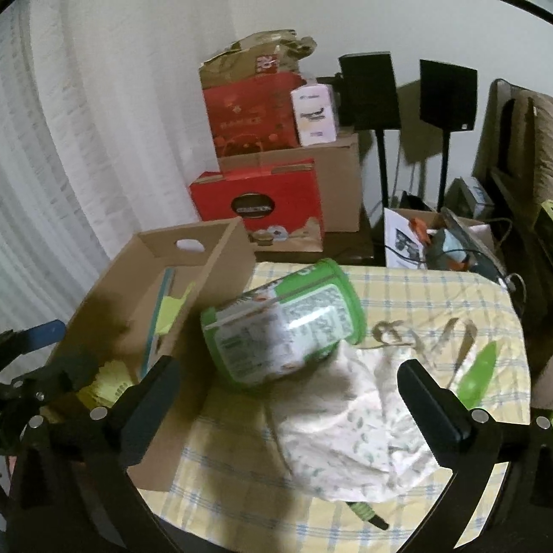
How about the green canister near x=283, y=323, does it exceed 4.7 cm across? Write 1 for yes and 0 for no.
1
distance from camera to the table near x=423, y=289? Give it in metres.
approximately 0.336 m
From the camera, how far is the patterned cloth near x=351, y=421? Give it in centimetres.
approximately 20.7 cm
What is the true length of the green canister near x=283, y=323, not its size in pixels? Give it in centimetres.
approximately 14.5 cm
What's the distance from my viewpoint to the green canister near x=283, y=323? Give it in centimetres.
approximately 22.9 cm
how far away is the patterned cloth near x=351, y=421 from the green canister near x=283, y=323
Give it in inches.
approximately 4.3 in
